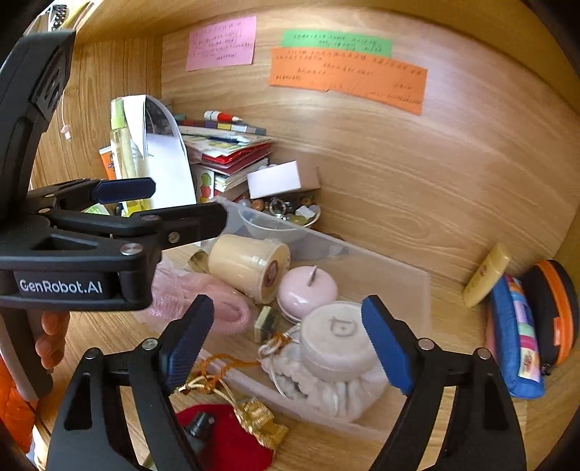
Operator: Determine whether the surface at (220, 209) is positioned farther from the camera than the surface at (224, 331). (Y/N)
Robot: N
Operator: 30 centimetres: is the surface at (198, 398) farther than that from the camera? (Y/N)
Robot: N
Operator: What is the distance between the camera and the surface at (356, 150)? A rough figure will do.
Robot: about 27 centimetres
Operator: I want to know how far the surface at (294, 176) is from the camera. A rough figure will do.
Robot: about 25 centimetres
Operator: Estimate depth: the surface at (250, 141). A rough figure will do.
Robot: about 25 centimetres
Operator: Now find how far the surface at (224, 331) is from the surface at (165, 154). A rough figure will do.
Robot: about 22 centimetres
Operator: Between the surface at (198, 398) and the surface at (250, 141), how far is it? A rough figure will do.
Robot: about 28 centimetres
